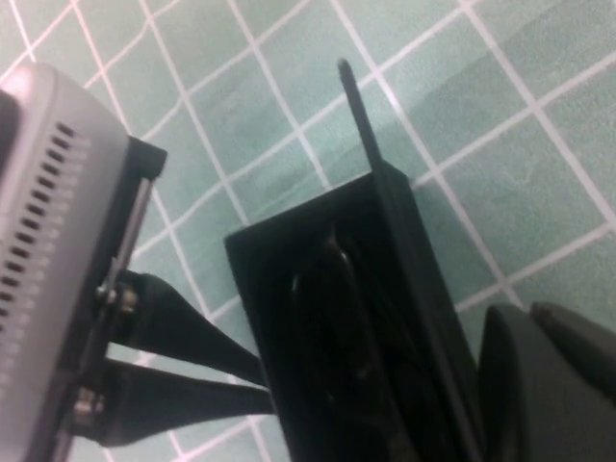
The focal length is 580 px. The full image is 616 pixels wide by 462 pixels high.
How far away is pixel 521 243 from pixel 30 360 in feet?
0.51

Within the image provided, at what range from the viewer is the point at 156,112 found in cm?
28.1

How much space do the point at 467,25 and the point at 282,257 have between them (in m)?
0.11

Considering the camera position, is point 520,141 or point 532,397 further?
point 520,141

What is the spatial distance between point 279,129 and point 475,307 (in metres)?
0.11

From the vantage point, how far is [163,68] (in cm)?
28.2

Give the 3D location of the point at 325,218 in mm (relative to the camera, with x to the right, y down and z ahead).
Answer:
(6, -8, 181)

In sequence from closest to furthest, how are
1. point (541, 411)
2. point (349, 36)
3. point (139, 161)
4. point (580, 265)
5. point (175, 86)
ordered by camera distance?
point (541, 411)
point (139, 161)
point (580, 265)
point (349, 36)
point (175, 86)

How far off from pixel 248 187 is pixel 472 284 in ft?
0.34

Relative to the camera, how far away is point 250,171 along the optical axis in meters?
0.25

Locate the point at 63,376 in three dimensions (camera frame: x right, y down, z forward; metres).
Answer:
(-0.065, 0.036, 0.158)

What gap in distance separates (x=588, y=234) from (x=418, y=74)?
84 millimetres

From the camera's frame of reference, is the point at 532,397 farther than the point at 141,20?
No

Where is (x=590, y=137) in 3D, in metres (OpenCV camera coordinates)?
(0.094, -0.035, 0.195)

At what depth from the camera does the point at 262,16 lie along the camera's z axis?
0.848 ft

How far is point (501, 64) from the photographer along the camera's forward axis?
0.687 ft

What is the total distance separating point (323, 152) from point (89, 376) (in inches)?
4.77

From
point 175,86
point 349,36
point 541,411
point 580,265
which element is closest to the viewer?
point 541,411

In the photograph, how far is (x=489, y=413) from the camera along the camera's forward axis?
0.369 feet

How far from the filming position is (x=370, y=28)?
0.766 feet

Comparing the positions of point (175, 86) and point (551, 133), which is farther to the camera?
point (175, 86)

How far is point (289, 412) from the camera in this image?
19.4 cm

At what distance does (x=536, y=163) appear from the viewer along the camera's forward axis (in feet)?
0.66
